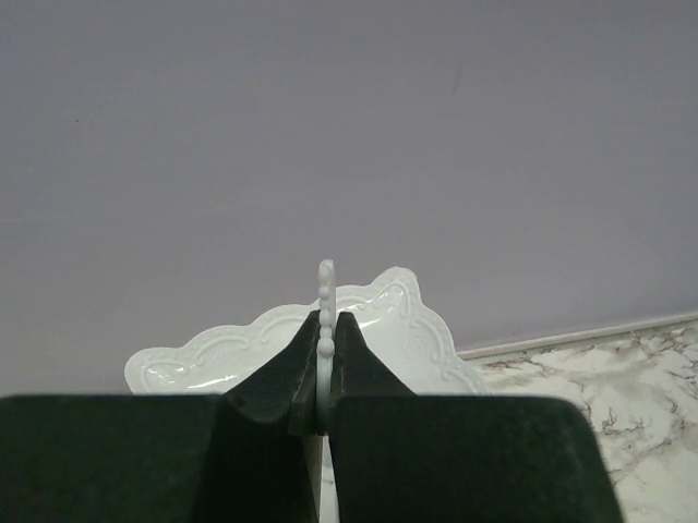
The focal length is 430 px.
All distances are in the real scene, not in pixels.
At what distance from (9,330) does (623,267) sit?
0.633 meters

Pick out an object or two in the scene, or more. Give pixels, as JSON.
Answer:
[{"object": "thin beaded handle", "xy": [325, 287]}]

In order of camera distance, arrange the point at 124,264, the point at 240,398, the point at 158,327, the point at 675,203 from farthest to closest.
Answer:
1. the point at 675,203
2. the point at 158,327
3. the point at 124,264
4. the point at 240,398

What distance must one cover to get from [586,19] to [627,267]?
31.5 centimetres

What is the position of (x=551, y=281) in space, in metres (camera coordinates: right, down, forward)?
(0.226, 0.017, 0.485)

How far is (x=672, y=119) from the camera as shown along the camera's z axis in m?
0.366

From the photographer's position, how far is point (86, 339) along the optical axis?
396mm

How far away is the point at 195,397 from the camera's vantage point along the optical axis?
3.4cm

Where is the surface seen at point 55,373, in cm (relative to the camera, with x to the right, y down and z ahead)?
(-29.4, 10.5, 41.8)

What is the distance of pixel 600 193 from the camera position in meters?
0.408

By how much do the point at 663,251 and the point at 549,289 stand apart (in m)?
0.142

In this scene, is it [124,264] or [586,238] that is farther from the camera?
[586,238]

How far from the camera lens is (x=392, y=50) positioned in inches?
10.98

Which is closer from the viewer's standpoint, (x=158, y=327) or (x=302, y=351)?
(x=302, y=351)

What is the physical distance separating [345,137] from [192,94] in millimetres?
107

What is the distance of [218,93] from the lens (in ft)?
0.896

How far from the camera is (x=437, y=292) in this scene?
456 millimetres

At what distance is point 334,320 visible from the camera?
5.35 inches
